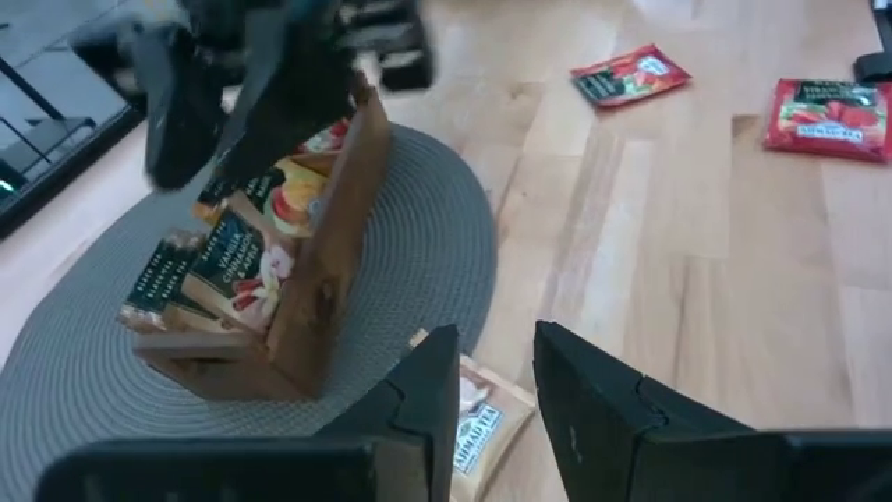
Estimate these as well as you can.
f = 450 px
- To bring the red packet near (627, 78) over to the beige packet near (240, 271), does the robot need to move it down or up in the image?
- down
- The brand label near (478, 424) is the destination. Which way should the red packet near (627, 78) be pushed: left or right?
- left
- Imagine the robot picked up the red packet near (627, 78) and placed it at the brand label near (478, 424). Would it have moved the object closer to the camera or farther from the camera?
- closer
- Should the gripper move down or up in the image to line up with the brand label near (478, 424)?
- down
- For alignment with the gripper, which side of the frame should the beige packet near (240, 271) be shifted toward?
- right
